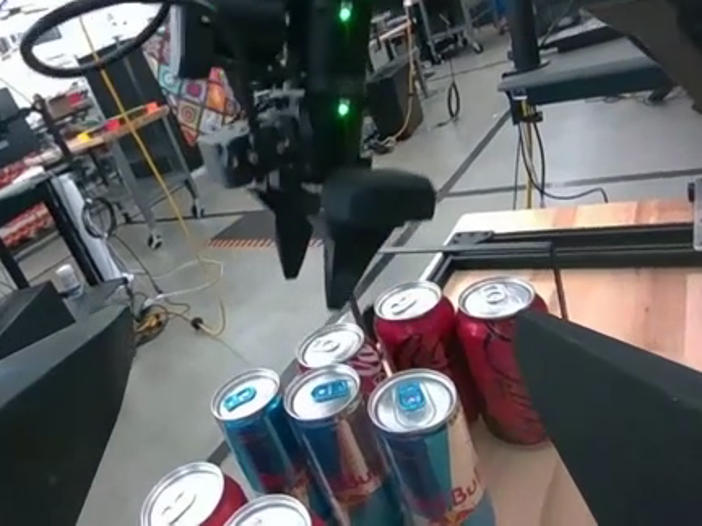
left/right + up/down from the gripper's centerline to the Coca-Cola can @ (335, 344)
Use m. right by 0.033 m, down by 0.158 m
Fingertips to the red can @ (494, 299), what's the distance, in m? 0.307 m
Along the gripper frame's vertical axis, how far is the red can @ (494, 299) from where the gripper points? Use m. down by 0.115 m
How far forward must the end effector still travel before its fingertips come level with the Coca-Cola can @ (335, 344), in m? 0.253 m
